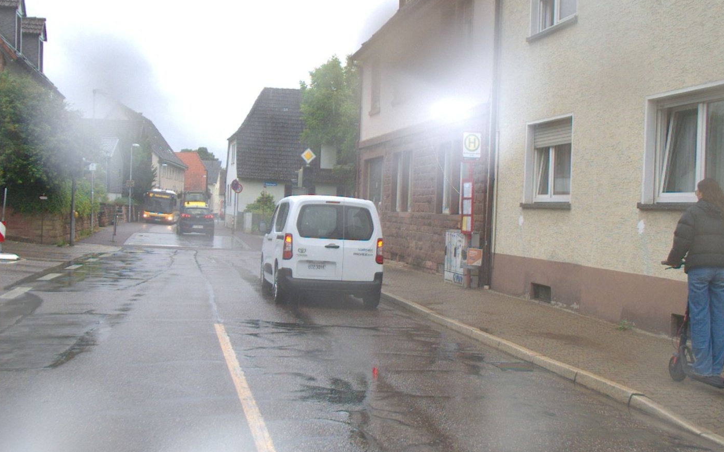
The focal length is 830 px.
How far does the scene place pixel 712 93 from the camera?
1049cm

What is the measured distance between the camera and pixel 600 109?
12.7 m

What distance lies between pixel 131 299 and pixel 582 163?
25.5ft

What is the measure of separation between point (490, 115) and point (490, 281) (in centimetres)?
327

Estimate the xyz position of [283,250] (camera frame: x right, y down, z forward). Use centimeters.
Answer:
(-130, 39, 1373)

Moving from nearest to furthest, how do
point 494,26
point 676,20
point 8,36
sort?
point 676,20, point 494,26, point 8,36

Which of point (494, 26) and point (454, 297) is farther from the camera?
point (494, 26)

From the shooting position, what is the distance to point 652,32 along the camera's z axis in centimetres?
1149

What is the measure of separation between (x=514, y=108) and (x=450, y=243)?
350 centimetres

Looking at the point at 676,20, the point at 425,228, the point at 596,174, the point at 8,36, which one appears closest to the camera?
the point at 676,20

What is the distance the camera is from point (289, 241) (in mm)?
13410

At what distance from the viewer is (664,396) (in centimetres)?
734

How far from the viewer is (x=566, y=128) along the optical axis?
14.2 metres

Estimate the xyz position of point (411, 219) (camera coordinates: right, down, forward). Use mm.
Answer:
(1321, -164, 22499)

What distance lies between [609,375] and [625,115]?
509 cm

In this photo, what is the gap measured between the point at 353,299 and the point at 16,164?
1654 cm

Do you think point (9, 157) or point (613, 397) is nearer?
point (613, 397)

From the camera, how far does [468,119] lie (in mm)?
18442

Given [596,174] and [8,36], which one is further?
[8,36]

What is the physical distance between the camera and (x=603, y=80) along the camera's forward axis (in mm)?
12742

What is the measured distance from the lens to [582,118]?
1334cm

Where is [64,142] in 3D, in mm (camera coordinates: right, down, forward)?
(-9666, -2592, 26779)

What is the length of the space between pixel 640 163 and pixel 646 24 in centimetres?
184
